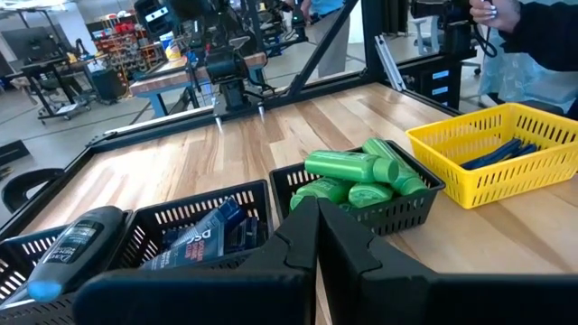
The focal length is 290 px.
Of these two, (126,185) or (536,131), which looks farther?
(126,185)

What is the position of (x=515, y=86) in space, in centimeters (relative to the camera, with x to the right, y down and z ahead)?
(159.7, -56.7, 206.2)

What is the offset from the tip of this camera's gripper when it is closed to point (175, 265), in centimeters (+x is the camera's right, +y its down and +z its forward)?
(-11.3, 7.0, 15.1)

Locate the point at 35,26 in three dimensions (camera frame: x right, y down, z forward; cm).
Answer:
(-320.3, -174.7, 364.0)

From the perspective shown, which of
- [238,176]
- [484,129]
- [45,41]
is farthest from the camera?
[45,41]

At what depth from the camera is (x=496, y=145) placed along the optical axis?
392 millimetres

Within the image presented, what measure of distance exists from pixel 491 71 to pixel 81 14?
4738 mm

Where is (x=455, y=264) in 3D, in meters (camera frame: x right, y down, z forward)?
(0.147, 0.088, 0.259)

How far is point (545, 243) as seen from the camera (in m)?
0.260

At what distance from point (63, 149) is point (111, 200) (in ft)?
12.739

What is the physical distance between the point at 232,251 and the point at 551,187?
34.8 cm

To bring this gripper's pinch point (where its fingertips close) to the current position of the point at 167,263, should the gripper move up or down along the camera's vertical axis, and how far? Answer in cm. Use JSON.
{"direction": "down", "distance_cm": 6.9}

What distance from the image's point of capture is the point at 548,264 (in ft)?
0.794

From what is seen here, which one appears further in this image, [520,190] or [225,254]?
[520,190]

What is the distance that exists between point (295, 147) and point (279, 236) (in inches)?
18.15

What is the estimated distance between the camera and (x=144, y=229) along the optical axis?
33.5cm

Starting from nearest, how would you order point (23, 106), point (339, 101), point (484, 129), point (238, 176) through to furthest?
point (484, 129) → point (238, 176) → point (339, 101) → point (23, 106)

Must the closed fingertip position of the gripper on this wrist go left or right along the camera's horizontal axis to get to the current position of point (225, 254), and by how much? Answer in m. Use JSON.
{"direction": "left", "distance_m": 0.069}

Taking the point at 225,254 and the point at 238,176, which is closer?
the point at 225,254

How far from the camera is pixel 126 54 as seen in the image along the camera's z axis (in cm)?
415.8

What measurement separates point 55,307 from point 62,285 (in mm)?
36

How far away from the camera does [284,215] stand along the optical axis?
341 mm

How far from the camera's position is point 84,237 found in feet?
0.904

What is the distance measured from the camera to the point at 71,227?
288 millimetres

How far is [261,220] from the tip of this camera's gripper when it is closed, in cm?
25.2

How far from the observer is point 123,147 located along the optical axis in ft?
2.381

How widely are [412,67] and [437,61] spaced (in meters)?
0.073
